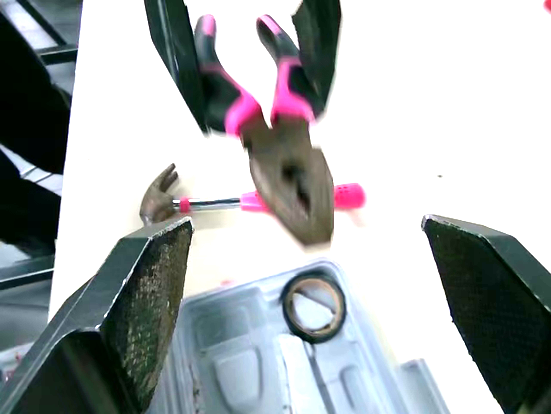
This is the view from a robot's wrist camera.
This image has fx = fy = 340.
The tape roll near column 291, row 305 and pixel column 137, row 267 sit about 6.7 inches from each other.
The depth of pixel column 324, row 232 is 4.5 inches.
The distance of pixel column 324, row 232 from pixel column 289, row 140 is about 1.6 inches.
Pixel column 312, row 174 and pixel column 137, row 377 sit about 3.2 inches from each other.
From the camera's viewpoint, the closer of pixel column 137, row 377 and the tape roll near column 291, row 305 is pixel column 137, row 377.
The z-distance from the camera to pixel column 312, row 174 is 4.7 inches.
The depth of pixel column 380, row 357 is 8.0 inches.
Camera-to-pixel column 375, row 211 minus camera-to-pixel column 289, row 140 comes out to 5.7 inches.
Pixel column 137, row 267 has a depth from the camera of 2.6 inches.
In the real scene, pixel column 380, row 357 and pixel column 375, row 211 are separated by 4.5 inches, point to point.
